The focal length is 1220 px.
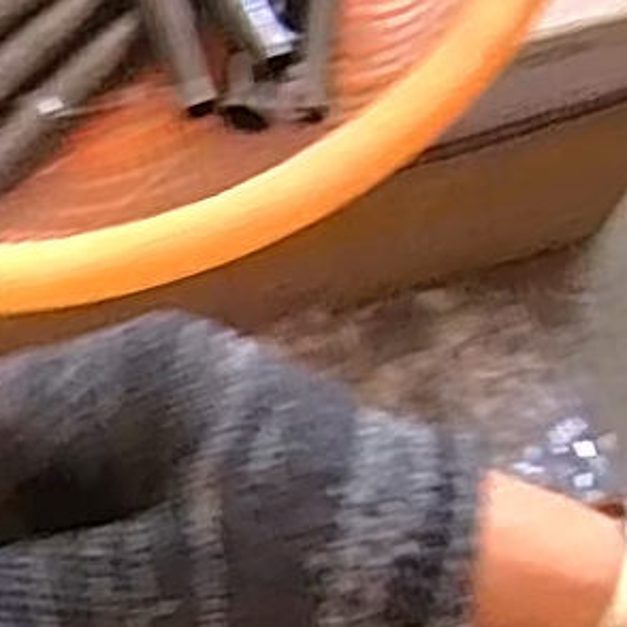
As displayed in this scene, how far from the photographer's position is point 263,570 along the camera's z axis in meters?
0.250

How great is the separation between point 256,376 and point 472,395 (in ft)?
1.513

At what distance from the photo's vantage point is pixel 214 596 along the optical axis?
249 mm

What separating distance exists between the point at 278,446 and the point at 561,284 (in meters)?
0.545

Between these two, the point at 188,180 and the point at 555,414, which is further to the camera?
the point at 555,414

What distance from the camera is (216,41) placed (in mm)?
472

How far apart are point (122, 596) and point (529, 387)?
0.495m

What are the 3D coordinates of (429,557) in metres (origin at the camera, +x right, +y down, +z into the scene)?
(0.023, 0.048, 0.254)

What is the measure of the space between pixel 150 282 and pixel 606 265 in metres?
0.490

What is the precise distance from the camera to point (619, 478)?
734 mm

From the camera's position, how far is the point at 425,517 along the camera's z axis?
10.08 inches

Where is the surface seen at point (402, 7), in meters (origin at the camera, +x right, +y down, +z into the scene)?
(0.037, -0.128, 0.503)

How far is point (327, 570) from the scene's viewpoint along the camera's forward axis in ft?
0.828

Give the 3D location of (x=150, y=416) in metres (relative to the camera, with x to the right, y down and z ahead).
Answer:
(-0.034, 0.021, 0.255)

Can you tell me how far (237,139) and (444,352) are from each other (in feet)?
0.891

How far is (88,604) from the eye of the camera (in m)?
0.248

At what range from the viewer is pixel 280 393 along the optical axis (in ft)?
0.851

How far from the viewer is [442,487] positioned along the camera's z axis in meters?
0.261

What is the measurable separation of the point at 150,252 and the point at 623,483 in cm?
45.9
